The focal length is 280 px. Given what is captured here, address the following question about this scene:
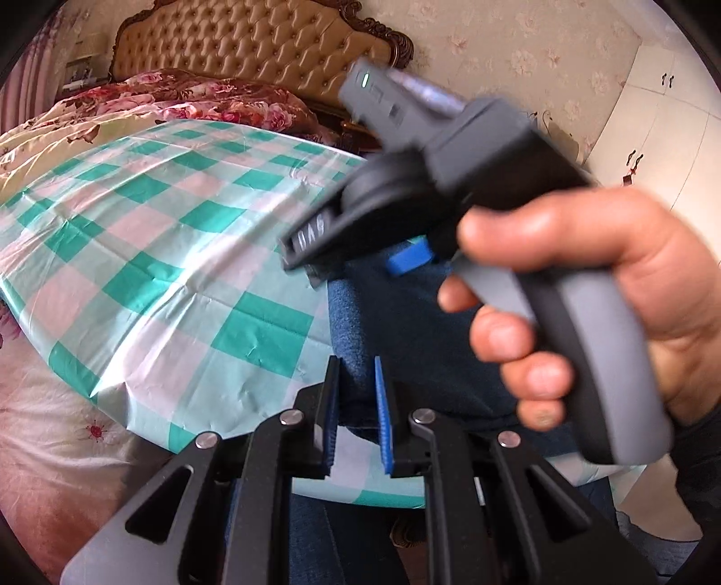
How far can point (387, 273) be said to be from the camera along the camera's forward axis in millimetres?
236

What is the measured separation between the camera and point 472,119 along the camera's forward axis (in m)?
0.060

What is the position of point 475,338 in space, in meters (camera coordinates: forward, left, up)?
(0.096, -0.043, -0.015)

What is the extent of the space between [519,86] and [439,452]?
178.5 cm

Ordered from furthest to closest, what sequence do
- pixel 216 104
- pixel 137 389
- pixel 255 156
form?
pixel 216 104 > pixel 255 156 > pixel 137 389

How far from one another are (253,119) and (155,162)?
0.575 metres

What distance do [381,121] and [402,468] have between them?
0.125m

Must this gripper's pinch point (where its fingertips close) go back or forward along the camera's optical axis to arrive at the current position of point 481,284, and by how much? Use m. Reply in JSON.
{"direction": "back", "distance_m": 0.029}

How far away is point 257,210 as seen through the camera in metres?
0.279

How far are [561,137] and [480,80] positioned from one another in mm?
539

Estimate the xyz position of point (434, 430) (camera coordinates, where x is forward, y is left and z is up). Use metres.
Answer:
(0.071, -0.021, -0.038)

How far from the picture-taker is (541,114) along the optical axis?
1.091 metres

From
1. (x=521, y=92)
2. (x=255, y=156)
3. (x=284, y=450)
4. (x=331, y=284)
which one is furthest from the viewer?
(x=521, y=92)

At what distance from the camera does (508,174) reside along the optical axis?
0.197ft

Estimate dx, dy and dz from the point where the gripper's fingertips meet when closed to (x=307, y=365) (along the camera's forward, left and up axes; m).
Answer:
(0.045, 0.034, -0.010)

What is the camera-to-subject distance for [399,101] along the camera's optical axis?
3.48 inches

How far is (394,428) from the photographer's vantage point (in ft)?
0.250

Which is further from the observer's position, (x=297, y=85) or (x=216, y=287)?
(x=297, y=85)

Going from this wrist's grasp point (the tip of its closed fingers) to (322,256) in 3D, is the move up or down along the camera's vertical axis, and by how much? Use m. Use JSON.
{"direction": "up", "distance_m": 0.053}

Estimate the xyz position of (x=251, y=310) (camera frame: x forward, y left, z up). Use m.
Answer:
(0.189, 0.077, -0.010)

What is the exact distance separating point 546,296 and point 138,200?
0.354 meters

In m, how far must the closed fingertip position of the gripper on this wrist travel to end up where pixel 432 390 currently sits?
0.059

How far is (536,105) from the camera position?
1.073m

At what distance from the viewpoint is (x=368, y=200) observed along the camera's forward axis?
8.7cm

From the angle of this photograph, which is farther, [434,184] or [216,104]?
[216,104]

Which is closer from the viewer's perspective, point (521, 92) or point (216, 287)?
point (216, 287)

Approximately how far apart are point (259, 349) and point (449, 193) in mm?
147
